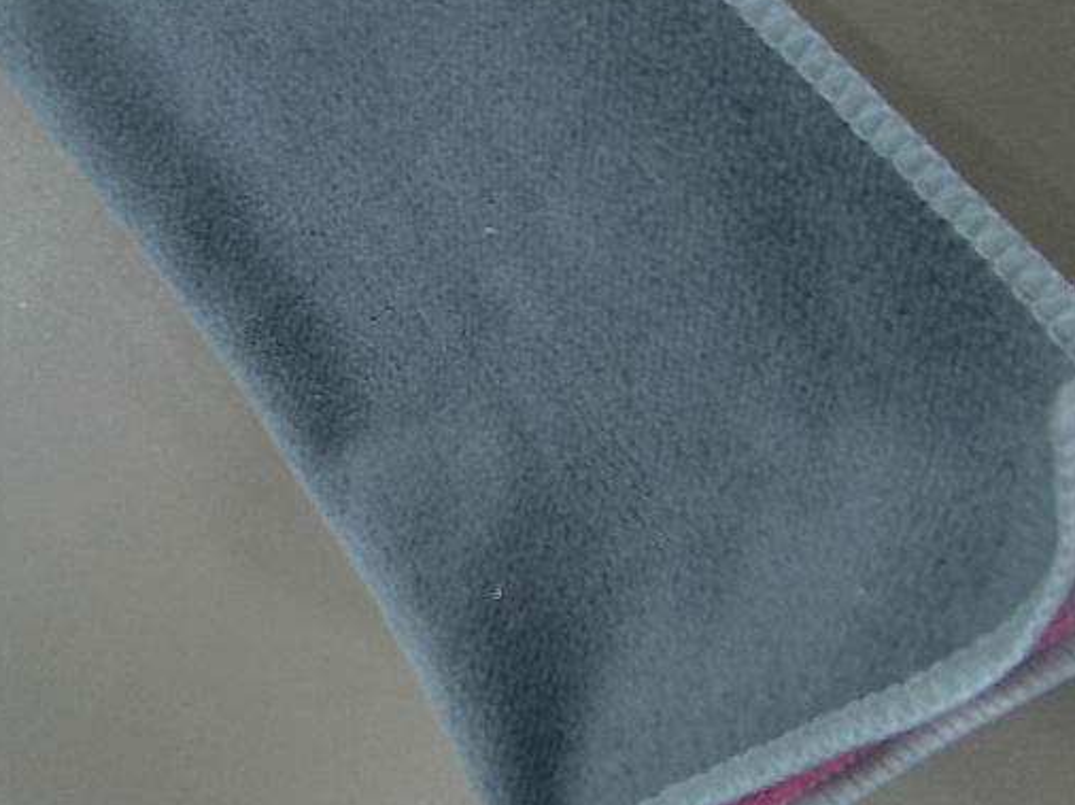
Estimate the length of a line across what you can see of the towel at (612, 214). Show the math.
Physical size ≈ 13.2 cm
Edges: (274, 438), (845, 61)
Apparent size = √((845 - 274)² + (438 - 61)²) = 684 px
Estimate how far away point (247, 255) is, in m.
0.204
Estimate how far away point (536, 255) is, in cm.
17.7
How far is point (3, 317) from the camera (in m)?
0.257
